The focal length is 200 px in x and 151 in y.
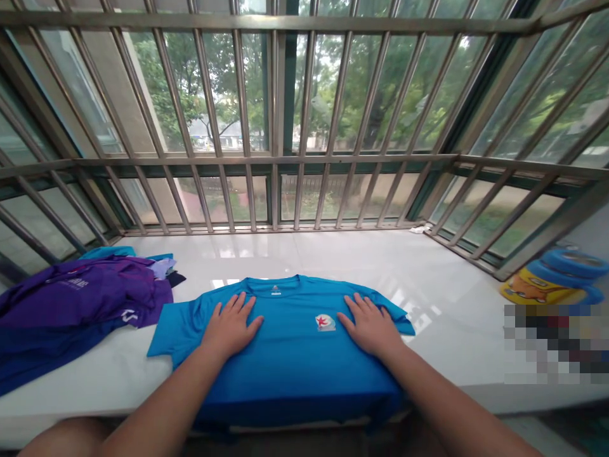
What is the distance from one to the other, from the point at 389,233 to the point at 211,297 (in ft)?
2.888

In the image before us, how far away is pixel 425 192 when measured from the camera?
3.343 feet

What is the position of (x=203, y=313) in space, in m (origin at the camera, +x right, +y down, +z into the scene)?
(-0.271, 0.302, 0.503)

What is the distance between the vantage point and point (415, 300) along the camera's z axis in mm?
1188

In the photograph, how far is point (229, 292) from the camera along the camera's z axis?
0.571m

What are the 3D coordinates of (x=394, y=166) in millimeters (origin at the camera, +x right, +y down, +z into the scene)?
(358, -336, 861)

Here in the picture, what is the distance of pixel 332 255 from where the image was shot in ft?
3.797

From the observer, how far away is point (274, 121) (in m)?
0.607

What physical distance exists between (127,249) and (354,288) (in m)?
0.822

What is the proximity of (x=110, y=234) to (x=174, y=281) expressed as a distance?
55.4 cm

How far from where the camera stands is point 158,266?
601mm

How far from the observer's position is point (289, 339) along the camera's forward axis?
473 mm

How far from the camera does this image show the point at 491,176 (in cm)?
79.5

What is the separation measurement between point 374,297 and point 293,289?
233 millimetres

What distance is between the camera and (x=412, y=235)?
1.043 metres

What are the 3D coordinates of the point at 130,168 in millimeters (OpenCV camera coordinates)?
(-647, -297, 628)
